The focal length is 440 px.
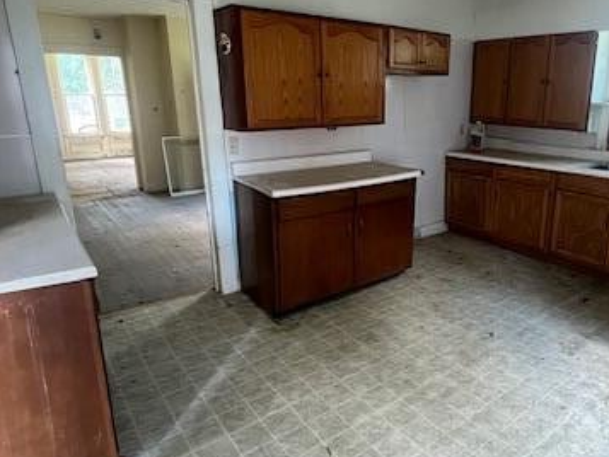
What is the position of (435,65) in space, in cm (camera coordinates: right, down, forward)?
(123, -151, 384)

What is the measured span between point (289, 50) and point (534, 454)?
2763 mm

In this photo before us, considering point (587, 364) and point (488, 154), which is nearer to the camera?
point (587, 364)

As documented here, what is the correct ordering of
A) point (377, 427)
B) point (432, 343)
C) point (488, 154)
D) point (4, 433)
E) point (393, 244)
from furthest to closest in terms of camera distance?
point (488, 154) → point (393, 244) → point (432, 343) → point (377, 427) → point (4, 433)

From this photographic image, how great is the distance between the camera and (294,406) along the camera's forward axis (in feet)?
7.55

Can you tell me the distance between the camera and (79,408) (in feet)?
5.89

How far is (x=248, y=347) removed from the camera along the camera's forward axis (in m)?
2.86

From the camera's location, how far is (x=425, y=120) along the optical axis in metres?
4.36

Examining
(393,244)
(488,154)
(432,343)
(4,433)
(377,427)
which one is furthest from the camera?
(488,154)

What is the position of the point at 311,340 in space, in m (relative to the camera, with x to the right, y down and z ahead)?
(0.08, 0.71, 2.88)

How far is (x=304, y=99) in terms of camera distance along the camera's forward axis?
10.5 ft

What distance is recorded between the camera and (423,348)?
267 centimetres

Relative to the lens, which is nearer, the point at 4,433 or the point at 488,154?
the point at 4,433

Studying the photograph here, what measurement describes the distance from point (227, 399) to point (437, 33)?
11.3ft

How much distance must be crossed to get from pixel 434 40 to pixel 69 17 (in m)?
5.97

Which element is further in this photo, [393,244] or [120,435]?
[393,244]

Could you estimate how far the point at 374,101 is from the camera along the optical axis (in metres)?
3.52

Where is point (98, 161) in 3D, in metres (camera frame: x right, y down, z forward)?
(-4.29, -1.49, 10.42)

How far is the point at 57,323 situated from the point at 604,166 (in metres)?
4.04

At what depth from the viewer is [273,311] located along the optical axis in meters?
3.13

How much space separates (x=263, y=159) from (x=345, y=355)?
1.62 m

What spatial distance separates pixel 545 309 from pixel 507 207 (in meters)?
1.31

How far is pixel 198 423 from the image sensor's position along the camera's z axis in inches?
88.8
